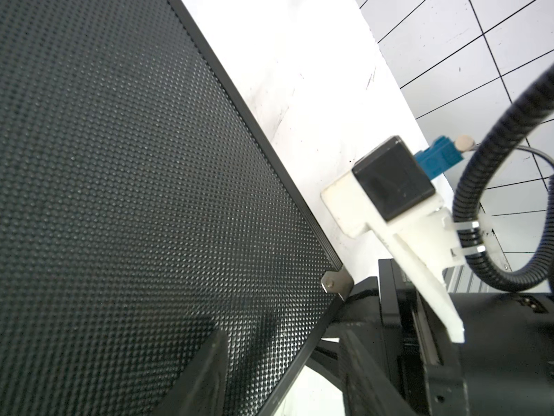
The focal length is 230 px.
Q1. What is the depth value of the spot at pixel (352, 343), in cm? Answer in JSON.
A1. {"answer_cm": 8.1}

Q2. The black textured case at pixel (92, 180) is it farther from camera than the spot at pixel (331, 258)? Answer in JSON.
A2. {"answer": false}

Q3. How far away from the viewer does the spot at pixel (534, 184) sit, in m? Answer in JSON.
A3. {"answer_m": 0.364}

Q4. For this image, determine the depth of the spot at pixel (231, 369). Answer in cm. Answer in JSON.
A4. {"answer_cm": 9.4}

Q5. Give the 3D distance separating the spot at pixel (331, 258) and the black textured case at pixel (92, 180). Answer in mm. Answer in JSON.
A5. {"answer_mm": 119}

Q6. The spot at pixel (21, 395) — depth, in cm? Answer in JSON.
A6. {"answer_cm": 6.1}

